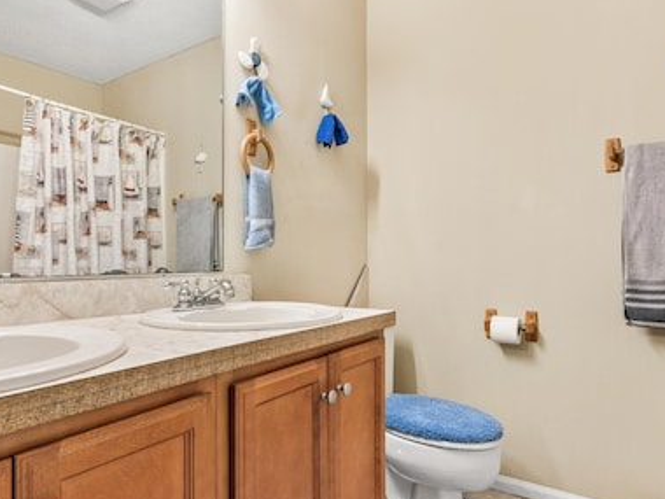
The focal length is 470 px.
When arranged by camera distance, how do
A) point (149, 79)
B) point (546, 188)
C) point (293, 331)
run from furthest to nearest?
point (546, 188)
point (149, 79)
point (293, 331)

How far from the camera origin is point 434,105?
7.20 feet

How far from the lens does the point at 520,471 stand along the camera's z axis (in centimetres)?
201

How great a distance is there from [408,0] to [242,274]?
62.6 inches

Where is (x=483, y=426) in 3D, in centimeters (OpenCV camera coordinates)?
(50, 59, 162)

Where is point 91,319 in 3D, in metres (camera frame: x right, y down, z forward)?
(-0.59, 0.17, 1.14)

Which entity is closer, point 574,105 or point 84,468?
point 84,468

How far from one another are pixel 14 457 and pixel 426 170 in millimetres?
1962

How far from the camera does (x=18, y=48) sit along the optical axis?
3.51 feet

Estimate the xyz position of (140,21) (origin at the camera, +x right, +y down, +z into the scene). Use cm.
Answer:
(-55, -66, 133)

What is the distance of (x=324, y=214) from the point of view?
208 cm

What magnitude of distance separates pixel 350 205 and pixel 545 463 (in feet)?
4.44

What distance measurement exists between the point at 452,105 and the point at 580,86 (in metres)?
0.51

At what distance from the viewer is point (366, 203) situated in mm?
2408

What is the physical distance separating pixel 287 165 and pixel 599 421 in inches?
60.7

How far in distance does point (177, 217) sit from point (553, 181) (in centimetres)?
145

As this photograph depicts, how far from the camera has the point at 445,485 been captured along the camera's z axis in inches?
63.6

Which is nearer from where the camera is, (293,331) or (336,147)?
(293,331)

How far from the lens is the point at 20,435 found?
55 centimetres

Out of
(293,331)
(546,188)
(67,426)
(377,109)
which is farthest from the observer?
(377,109)

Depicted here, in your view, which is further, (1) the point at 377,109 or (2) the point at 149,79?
(1) the point at 377,109

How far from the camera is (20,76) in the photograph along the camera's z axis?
107cm

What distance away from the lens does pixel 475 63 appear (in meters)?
2.09
